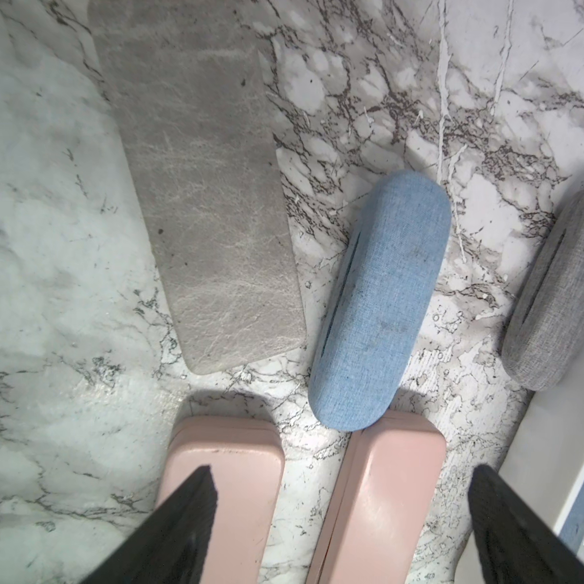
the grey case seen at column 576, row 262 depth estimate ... 238mm
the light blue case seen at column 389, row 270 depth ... 188mm
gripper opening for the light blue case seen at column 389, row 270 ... 59mm
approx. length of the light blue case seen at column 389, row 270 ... 152mm
